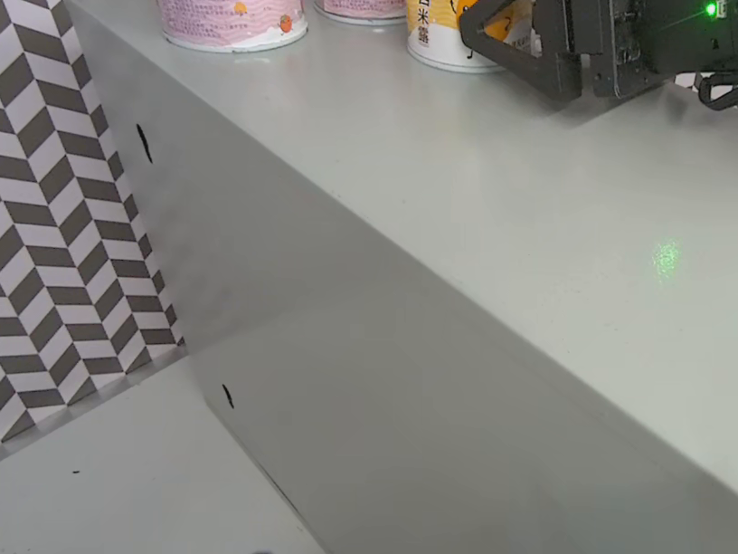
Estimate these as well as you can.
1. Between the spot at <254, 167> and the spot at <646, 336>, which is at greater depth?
spot at <254, 167>
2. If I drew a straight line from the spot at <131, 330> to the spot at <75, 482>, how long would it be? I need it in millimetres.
145
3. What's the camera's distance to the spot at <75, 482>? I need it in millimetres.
616
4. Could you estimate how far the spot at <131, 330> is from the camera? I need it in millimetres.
713
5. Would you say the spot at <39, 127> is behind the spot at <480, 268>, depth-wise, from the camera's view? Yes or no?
yes
